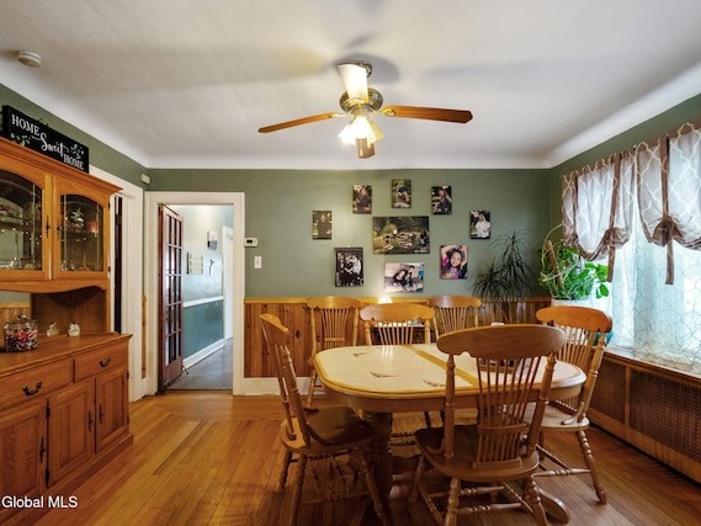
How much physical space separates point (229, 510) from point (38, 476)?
0.94 meters

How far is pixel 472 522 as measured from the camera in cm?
175

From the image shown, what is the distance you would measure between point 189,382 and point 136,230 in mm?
1798

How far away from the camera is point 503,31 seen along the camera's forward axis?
180cm

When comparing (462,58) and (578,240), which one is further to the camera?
(578,240)

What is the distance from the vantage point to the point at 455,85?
2.31m

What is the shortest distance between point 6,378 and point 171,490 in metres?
1.01

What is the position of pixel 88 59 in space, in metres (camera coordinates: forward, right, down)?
(2.00, -1.47, -1.14)

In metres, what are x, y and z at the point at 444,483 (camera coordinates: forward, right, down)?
(2.07, 0.54, 1.26)

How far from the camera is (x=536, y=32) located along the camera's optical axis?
1.81 metres

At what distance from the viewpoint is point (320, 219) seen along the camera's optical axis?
3.73 metres

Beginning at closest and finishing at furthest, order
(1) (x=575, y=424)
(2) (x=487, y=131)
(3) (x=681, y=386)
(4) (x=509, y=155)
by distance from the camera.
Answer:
1. (1) (x=575, y=424)
2. (3) (x=681, y=386)
3. (2) (x=487, y=131)
4. (4) (x=509, y=155)

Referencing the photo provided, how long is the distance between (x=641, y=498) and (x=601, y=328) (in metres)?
0.92

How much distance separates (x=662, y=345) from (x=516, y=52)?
210 cm

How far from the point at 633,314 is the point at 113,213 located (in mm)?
4281

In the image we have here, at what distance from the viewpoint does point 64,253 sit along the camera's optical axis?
2135 millimetres

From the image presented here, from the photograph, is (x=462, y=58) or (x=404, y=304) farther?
(x=404, y=304)

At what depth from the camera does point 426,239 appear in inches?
147

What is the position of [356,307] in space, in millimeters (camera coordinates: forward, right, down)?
(3239, 54, 399)

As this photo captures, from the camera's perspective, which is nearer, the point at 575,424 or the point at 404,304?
the point at 575,424

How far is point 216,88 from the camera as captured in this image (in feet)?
7.57

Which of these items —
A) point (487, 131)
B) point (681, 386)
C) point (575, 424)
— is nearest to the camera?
point (575, 424)

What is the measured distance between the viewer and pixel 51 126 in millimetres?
2455
